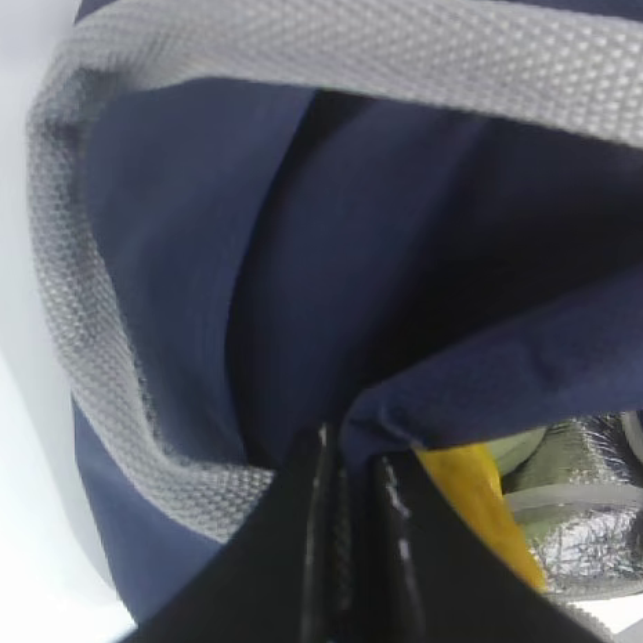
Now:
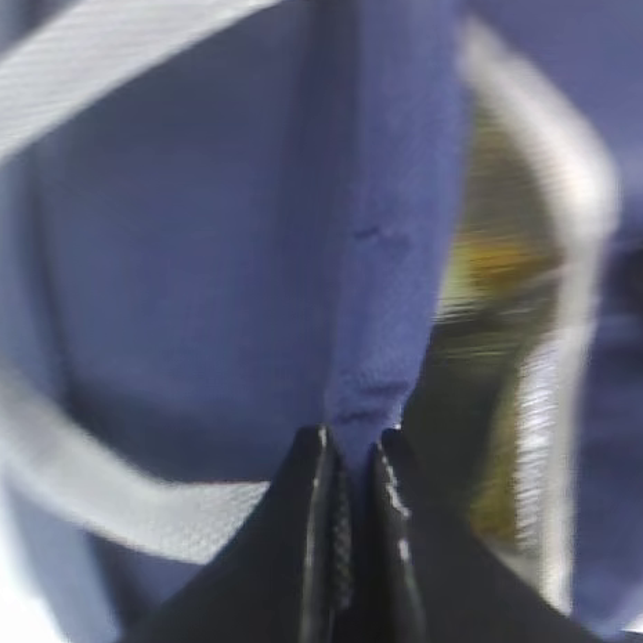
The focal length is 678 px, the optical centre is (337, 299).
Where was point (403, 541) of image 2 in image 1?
on the gripper
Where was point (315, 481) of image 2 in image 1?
on the gripper
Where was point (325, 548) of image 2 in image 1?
on the gripper
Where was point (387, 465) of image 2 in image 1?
on the gripper
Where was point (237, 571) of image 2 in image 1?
on the gripper
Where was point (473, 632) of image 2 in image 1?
on the gripper
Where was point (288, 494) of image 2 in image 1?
on the gripper
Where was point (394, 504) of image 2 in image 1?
on the gripper
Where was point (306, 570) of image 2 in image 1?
on the gripper
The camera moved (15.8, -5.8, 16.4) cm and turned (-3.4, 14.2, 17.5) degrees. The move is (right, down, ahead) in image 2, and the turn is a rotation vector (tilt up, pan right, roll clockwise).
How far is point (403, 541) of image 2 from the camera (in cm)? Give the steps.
In image 1: it moves with the camera, so can't triangulate
Depth ≈ 8.1 cm
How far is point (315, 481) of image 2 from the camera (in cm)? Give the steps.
In image 1: it moves with the camera, so can't triangulate
Depth ≈ 9.5 cm
